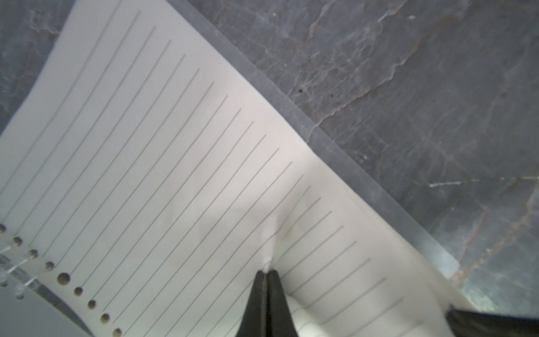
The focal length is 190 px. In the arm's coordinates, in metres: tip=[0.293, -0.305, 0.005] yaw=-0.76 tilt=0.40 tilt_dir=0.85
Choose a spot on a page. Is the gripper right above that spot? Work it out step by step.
Page: pixel (165, 188)
Going straight down, the gripper lands at: (268, 271)
Error right in the image ~ -0.053 m
Error up in the image ~ 0.041 m
Image right, in the arm's axes = (cos(yaw), sin(yaw)) = (cos(-0.76), sin(-0.76)) = (0.725, -0.689)
Image up, in the arm's axes = (-sin(yaw), cos(yaw)) = (0.689, 0.725)
Move = error right * image right + error up * image up = -0.053 * (0.725, -0.689) + 0.041 * (0.689, 0.725) = (-0.010, 0.066) m
Target = tip + move = (0.293, -0.305) + (-0.010, 0.066) = (0.283, -0.239) m
Distance to move = sqrt((-0.010)**2 + 0.066**2) = 0.067 m
Lined up (within 0.02 m)? 0.067 >= 0.02, so no
